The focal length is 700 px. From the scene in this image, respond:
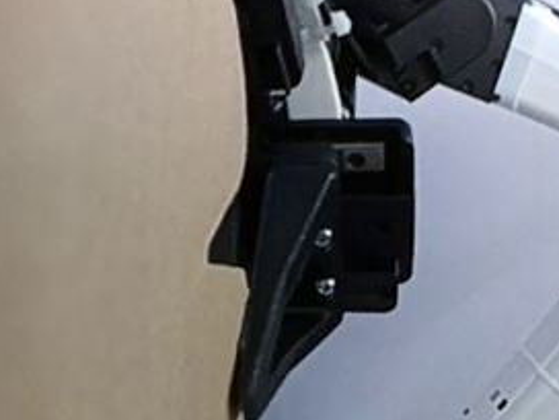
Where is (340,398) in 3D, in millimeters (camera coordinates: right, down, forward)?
(65, 190, 701)

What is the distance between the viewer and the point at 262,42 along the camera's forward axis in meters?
0.199

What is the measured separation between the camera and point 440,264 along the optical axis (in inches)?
26.59

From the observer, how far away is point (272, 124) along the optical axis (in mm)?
232

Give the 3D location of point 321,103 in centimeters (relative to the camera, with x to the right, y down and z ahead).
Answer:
(1.6, -3.8, 25.4)

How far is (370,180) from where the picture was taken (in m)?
0.234

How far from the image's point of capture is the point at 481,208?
0.666m

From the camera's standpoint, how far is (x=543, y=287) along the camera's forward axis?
0.686 metres

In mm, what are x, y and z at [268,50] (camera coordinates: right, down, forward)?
(-2, -46, 201)

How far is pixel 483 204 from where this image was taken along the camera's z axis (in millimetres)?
664

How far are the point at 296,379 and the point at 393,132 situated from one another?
502 mm

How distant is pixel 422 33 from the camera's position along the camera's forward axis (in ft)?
0.974

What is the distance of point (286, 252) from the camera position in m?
0.196
